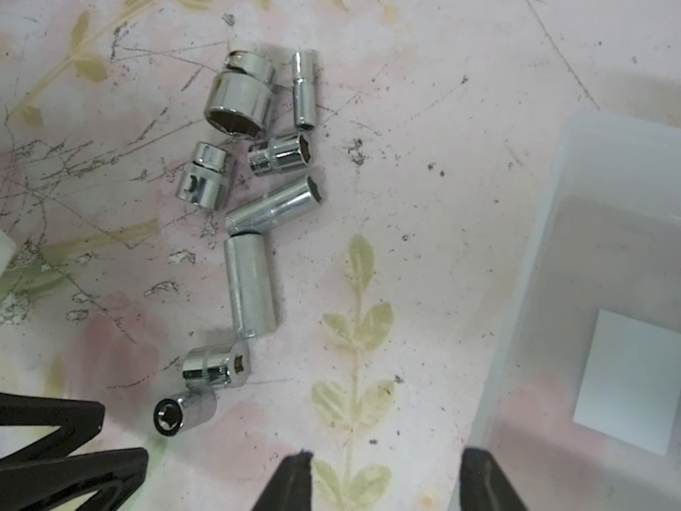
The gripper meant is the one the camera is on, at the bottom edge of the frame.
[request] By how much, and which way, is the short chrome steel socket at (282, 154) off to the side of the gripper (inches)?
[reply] Left by 2.0 in.
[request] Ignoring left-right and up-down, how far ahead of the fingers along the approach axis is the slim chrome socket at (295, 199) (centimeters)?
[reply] Around 13.9 cm.
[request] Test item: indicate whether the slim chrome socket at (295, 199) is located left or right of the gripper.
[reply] Left.
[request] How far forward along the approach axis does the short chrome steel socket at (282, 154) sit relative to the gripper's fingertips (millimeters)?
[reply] Around 151 mm.
